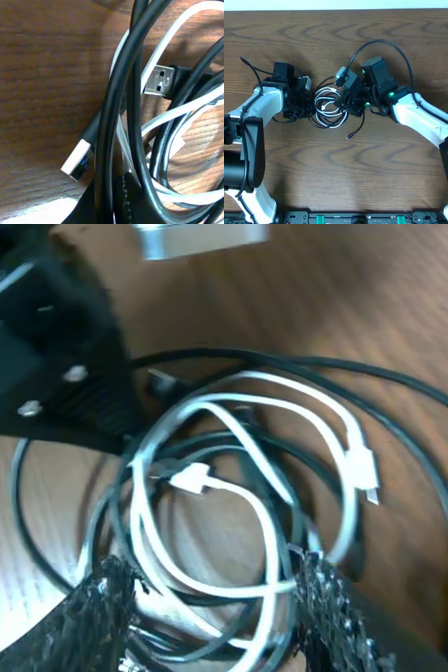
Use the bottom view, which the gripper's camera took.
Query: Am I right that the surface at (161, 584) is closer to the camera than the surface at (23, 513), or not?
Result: yes
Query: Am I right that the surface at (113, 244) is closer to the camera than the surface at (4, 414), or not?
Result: no
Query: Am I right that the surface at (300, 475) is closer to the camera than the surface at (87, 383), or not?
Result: no
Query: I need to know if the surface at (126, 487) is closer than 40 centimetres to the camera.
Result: yes
